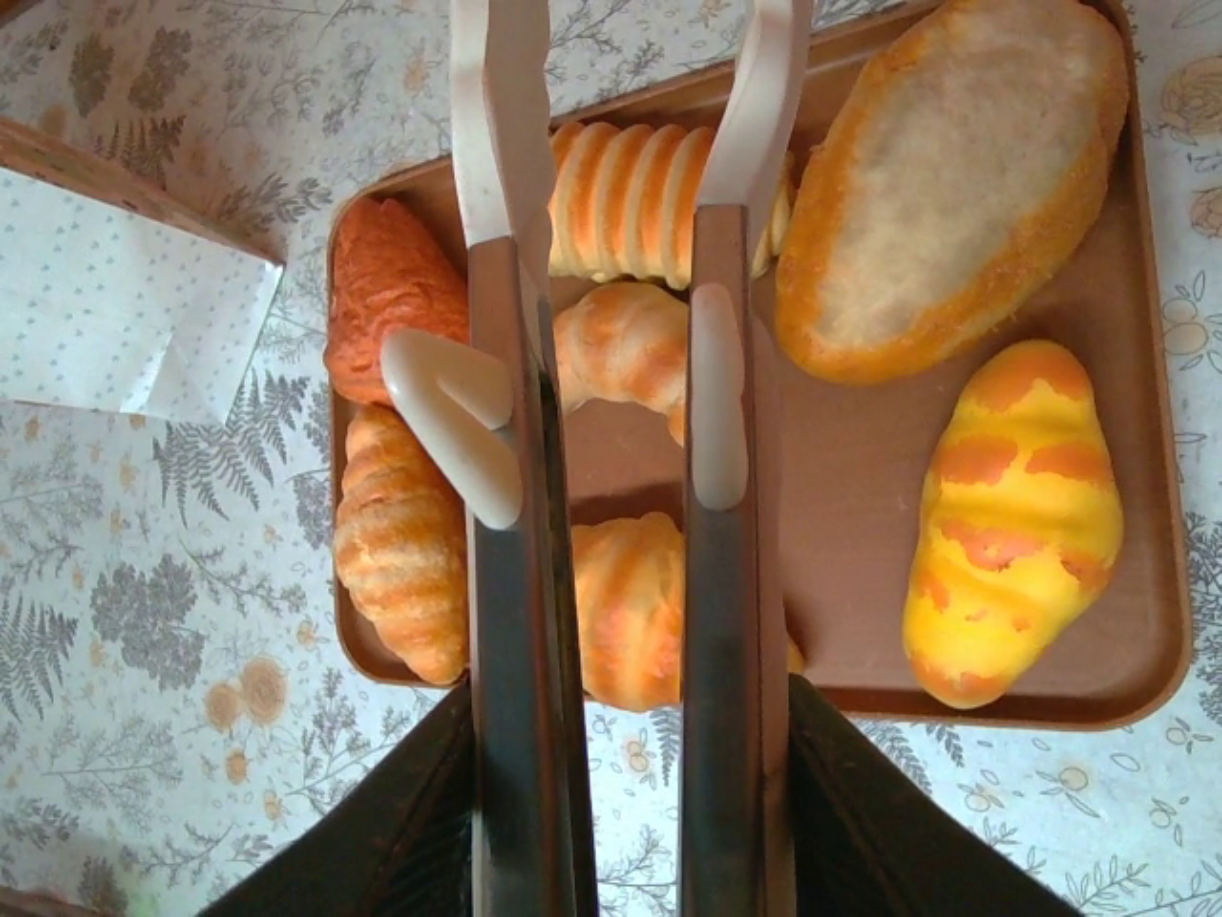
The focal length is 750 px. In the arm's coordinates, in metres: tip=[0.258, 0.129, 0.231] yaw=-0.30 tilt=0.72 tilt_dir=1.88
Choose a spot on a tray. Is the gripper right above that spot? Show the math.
Tray: pixel (860, 444)
Where the gripper would land: (629, 714)
Offset right in the picture ≈ -0.003 m
Offset up in the picture ≈ 0.058 m
Picture right, in the arm's axes = (cos(yaw), sin(yaw)) = (cos(-0.30), sin(-0.30)) = (0.955, -0.296)
Picture up, in the arm's axes = (-sin(yaw), cos(yaw)) = (0.296, 0.955)
Move = offset right × picture right + offset up × picture up = -0.003 × (0.955, -0.296) + 0.058 × (0.296, 0.955) = (0.014, 0.056) m
Target = tip + move = (0.258, 0.129) + (0.014, 0.056) = (0.272, 0.185) m
Length of the move = √(0.014² + 0.056²) = 0.058 m
Lined up (within 0.02 m)? 0.058 ≥ 0.02, so no
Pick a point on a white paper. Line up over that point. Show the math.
White paper: pixel (134, 316)
Where the gripper would land: (629, 714)
Offset right in the picture ≈ -0.357 m
Offset up in the picture ≈ 0.145 m
Picture right, in the arm's axes = (cos(yaw), sin(yaw)) = (cos(-0.30), sin(-0.30)) = (0.955, -0.296)
Picture up, in the arm's axes = (-sin(yaw), cos(yaw)) = (0.296, 0.955)
Move = offset right × picture right + offset up × picture up = -0.357 × (0.955, -0.296) + 0.145 × (0.296, 0.955) = (-0.298, 0.244) m
Target = tip + move = (0.258, 0.129) + (-0.298, 0.244) = (-0.040, 0.373) m
Length of the move = √((-0.298)² + 0.244²) = 0.385 m
Lined up to begin with (within 0.02 m)? 0.385 ≥ 0.02, so no
